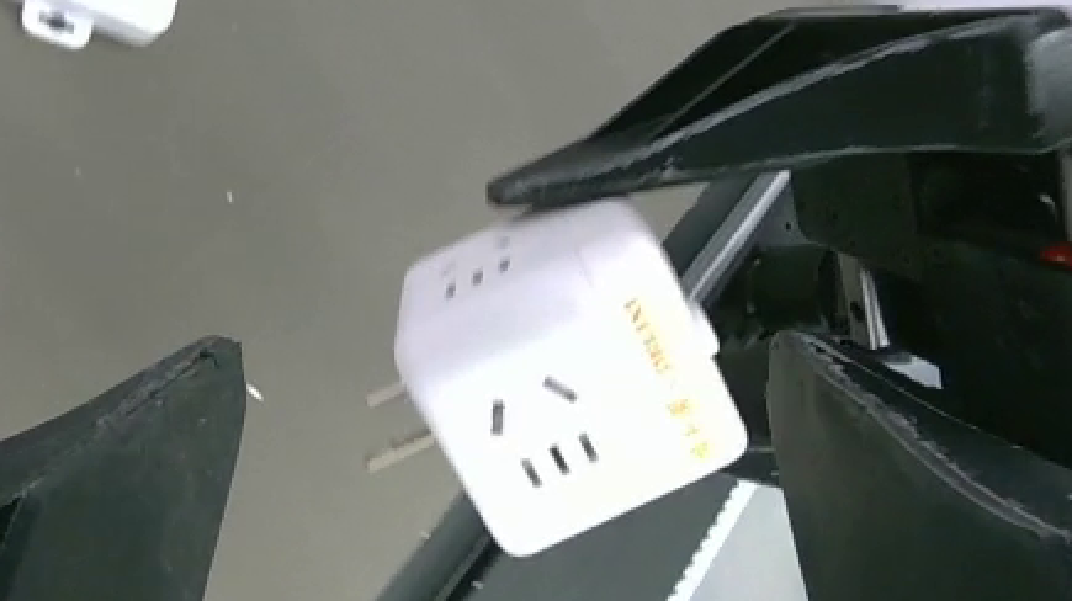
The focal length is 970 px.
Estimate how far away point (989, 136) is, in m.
0.159
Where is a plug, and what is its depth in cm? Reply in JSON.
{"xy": [558, 368], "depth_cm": 18.6}
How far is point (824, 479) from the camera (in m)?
0.119
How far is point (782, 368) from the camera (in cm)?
13.8
